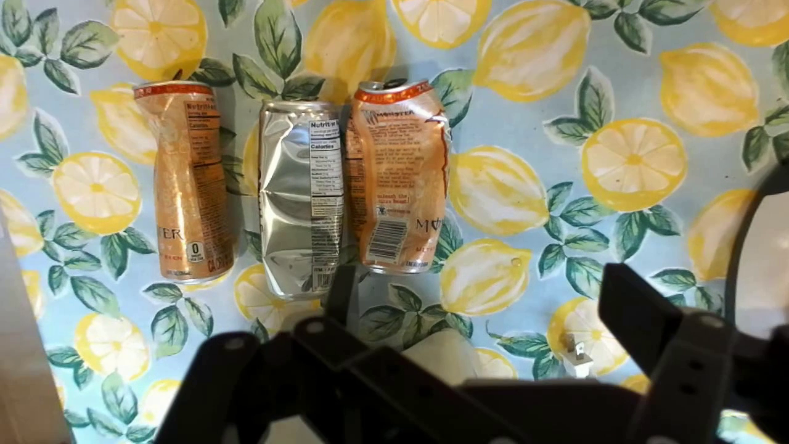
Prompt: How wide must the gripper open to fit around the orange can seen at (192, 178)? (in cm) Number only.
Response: 5.2

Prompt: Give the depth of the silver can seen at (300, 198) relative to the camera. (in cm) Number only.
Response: 34.6

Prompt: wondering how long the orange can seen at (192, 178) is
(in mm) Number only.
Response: 152

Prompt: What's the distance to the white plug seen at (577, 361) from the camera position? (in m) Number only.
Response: 0.391

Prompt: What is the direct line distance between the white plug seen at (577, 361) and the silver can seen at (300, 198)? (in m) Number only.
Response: 0.272

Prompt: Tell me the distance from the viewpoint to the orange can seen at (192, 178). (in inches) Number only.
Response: 13.4

